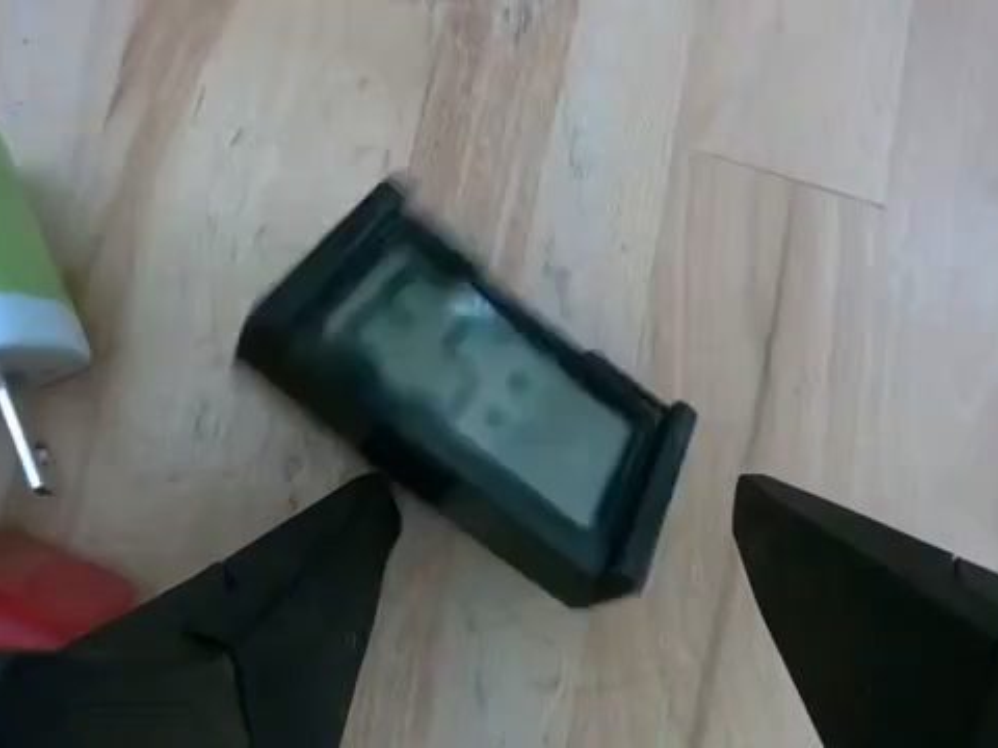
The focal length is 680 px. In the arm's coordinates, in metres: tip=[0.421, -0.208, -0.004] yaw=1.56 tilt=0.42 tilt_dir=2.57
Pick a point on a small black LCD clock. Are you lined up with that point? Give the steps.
Small black LCD clock: at (495, 414)
Going straight down, the gripper lands at: (556, 499)
Error right in the picture ~ -0.012 m
Error up in the picture ~ 0.015 m
Picture right, in the arm's axes = (cos(yaw), sin(yaw)) = (cos(1.56), sin(1.56)) = (0.011, 1.000)
Picture up, in the arm's axes = (-sin(yaw), cos(yaw)) = (-1.000, 0.011)
Move = error right * picture right + error up * picture up = -0.012 * (0.011, 1.000) + 0.015 * (-1.000, 0.011) = (-0.015, -0.012) m
Target = tip + move = (0.421, -0.208) + (-0.015, -0.012) = (0.406, -0.220) m
Distance to move = sqrt((-0.015)**2 + (-0.012)**2) = 0.019 m
Lined up (within 0.02 m)? 0.019 < 0.02, so yes
